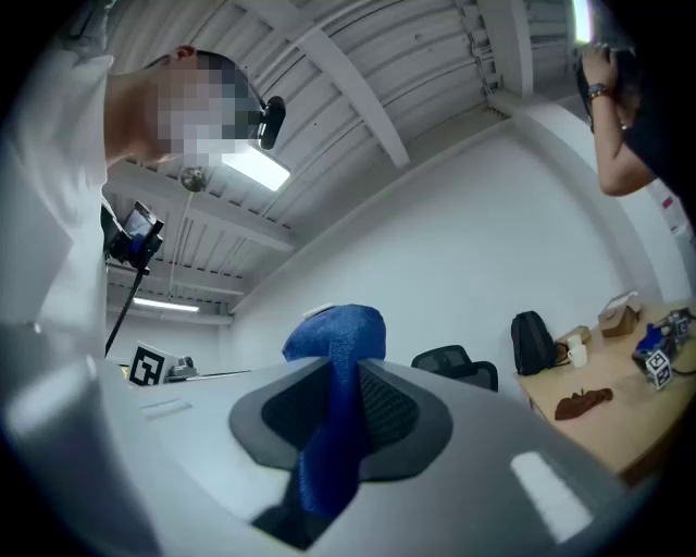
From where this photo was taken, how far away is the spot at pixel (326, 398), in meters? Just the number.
0.094

